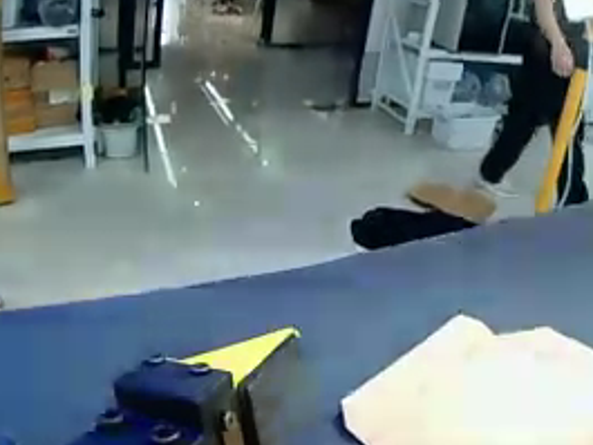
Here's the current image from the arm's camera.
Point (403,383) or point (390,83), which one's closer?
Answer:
point (403,383)
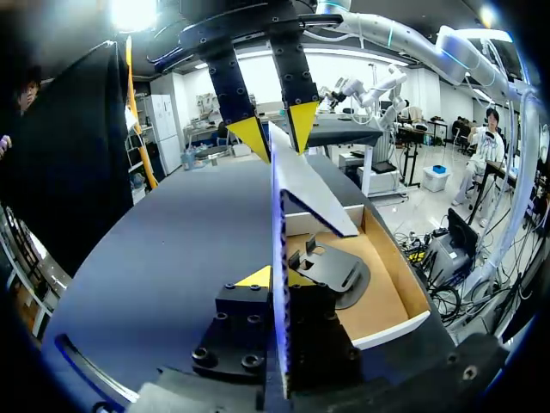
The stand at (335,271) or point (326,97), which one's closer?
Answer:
the stand at (335,271)
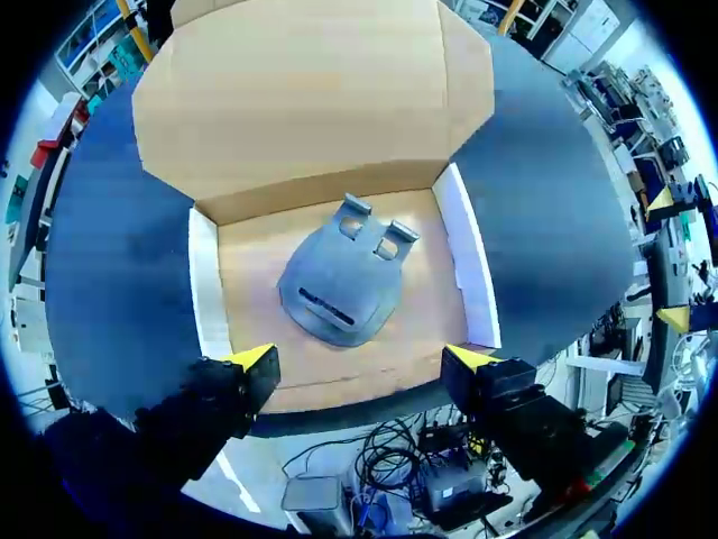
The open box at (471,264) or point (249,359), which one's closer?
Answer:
point (249,359)
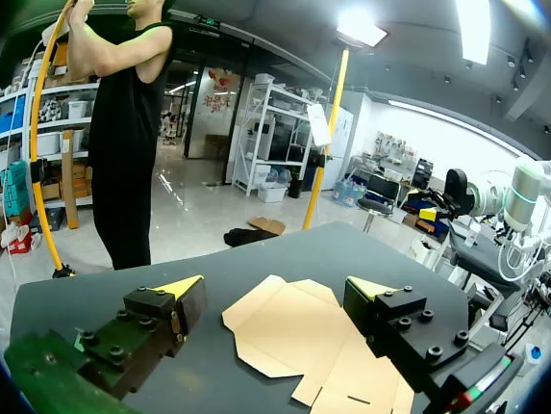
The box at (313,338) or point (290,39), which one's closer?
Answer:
the box at (313,338)
